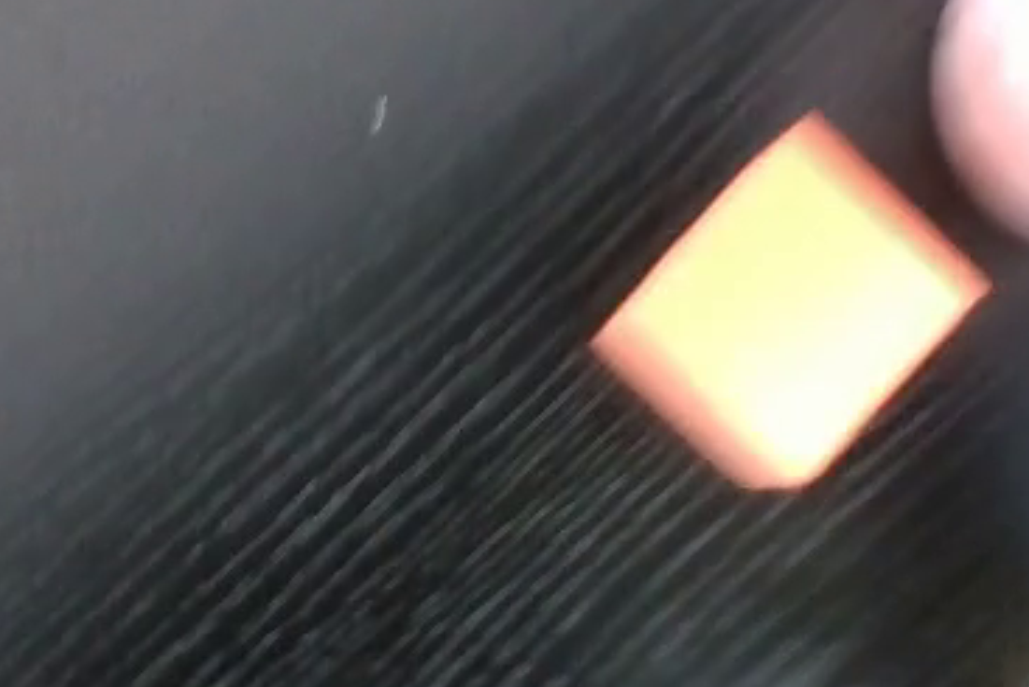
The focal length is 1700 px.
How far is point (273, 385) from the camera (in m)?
0.295
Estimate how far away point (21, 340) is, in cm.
29.3
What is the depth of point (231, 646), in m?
0.295
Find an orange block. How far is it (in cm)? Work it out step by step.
Position in the image: (811, 290)
Edge pixels: (697, 225), (886, 400)
Span in the image = √((886 - 697)² + (400 - 225)²) = 258 px
Physical span ≈ 3.8 cm
Distance = focal length · physical span / span in the image = 1700 · 3.8 / 258 = 25.0 cm
